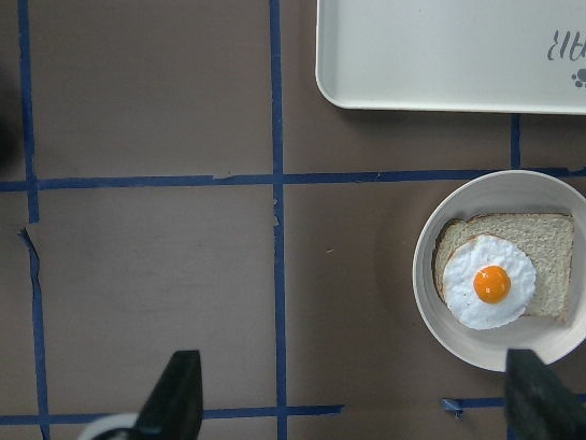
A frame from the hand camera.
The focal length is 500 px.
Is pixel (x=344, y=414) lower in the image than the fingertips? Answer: yes
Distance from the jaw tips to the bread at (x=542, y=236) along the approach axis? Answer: 0.334 metres
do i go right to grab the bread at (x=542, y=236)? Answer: yes
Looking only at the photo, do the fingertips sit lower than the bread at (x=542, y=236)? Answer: yes
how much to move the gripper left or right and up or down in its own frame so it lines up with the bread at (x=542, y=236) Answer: 0.215 metres right, then 0.032 metres down
